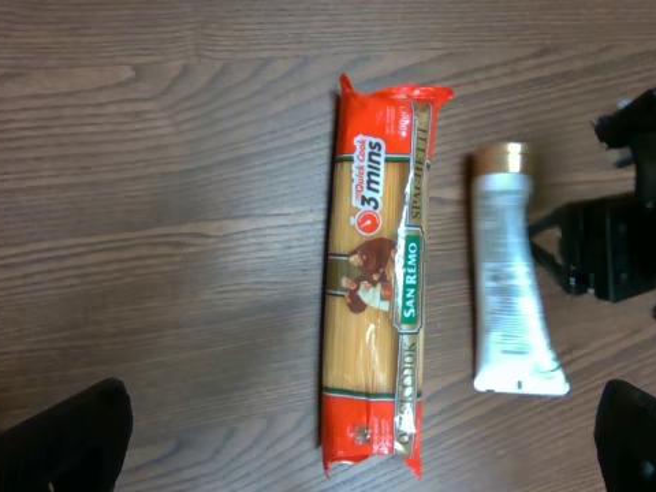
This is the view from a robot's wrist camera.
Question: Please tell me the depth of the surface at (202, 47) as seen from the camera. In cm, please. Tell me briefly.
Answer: From the lens, the surface at (202, 47) is about 34.9 cm away.

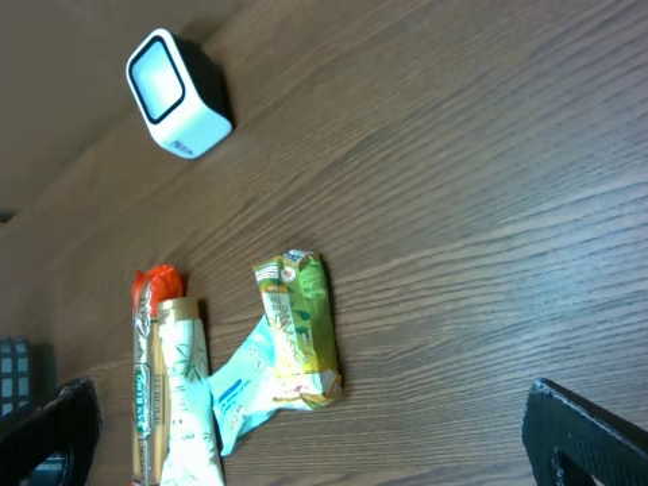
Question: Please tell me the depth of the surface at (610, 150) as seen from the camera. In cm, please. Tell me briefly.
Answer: From the lens, the surface at (610, 150) is about 29.3 cm away.

